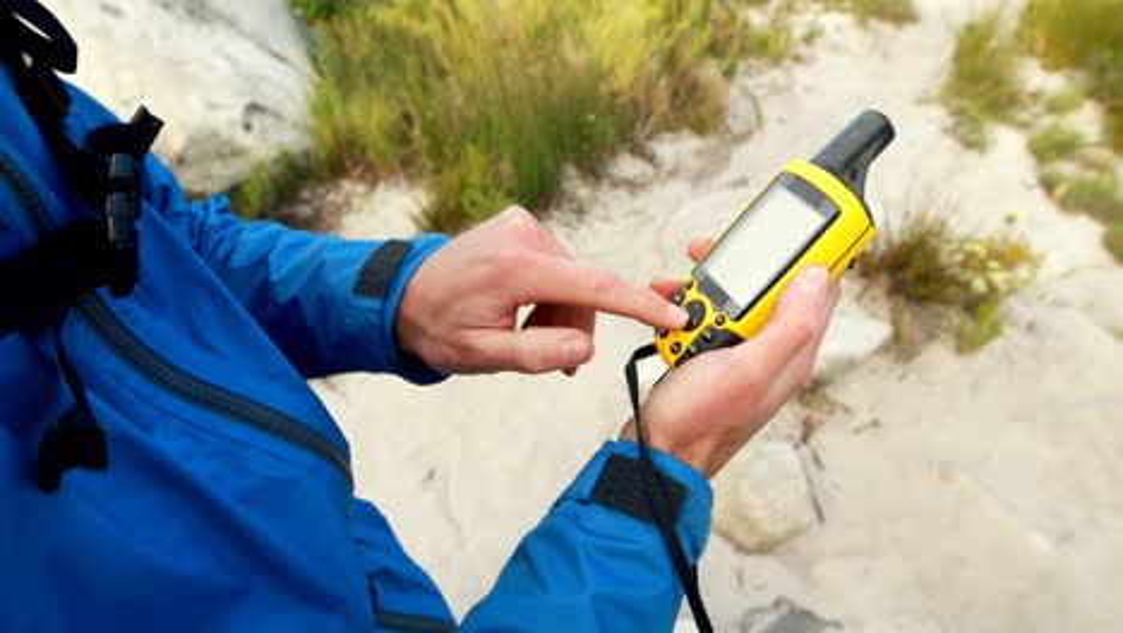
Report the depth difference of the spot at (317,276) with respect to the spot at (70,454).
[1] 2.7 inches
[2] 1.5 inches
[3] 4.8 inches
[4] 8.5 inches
4
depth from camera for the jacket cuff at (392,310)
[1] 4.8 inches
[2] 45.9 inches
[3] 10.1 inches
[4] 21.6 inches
4
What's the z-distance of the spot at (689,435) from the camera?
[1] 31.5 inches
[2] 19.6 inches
2
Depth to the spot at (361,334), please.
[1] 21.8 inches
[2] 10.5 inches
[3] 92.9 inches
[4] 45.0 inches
1
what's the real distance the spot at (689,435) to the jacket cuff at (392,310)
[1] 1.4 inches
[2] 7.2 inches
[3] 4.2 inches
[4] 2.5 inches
2
